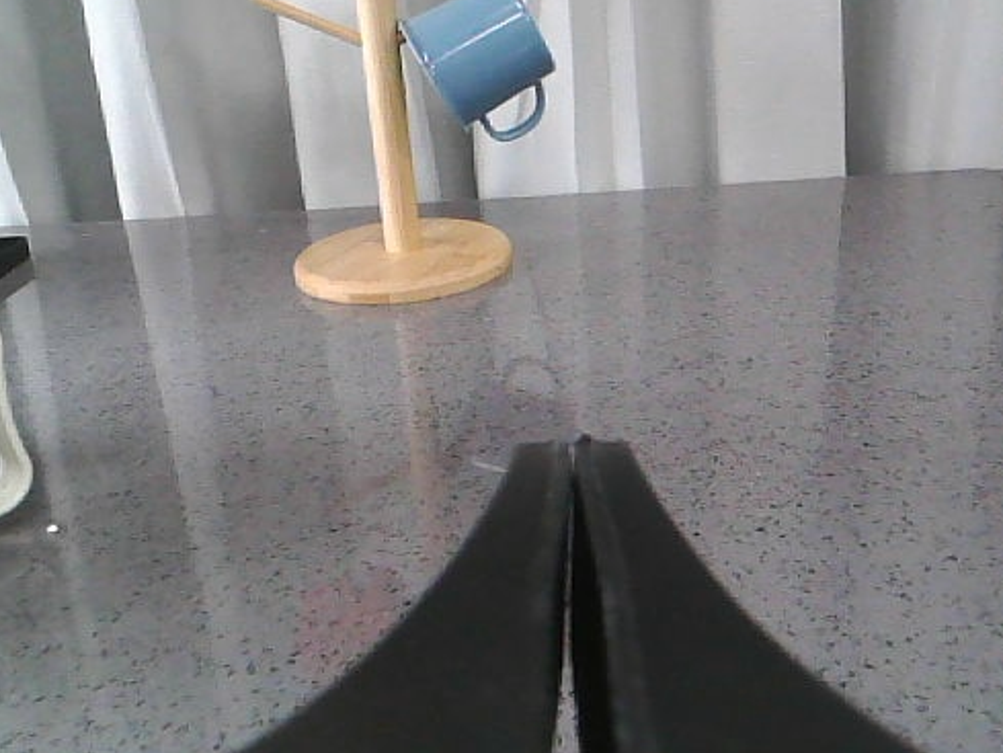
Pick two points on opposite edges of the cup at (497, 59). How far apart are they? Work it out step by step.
True span ≈ 6.6 cm
Opposite edges: (437, 91), (541, 36)
Span in pixels = √((541 - 437)² + (91 - 36)²) = 118 px
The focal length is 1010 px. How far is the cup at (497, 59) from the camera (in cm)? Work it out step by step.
Distance = focal length × true span / span in pixels = 1010 × 6.6 / 118 = 56.5 cm
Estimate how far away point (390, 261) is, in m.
0.597
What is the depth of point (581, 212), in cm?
70.7
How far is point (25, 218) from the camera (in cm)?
75.3
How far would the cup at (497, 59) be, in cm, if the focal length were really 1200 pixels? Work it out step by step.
Distance = focal length × true span / span in pixels = 1200 × 6.6 / 118 = 67.1 cm
